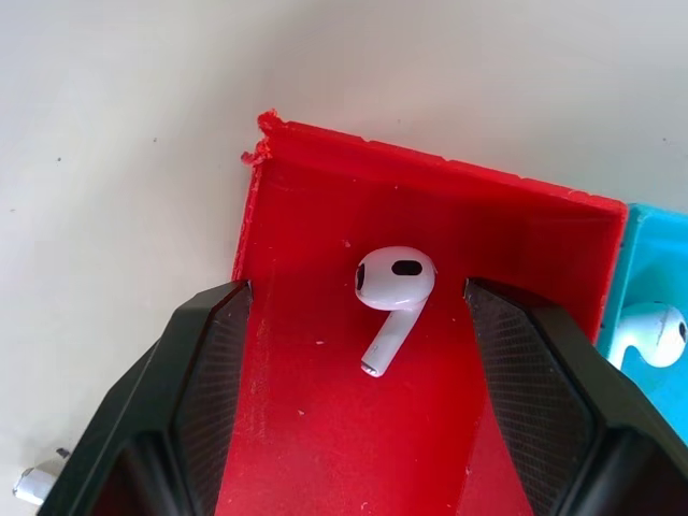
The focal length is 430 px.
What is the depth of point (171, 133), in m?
0.102
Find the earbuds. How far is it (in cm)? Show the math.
Pixel: (391, 289)
Opposite edges: (356, 293), (414, 322)
Span in the image = √((414 - 356)² + (322 - 293)²) = 65 px
True span ≈ 1.6 cm
Depth = focal length · true span / span in the image = 430 · 1.6 / 65 = 10.6 cm
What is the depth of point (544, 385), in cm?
6.8
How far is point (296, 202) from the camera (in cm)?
10.6
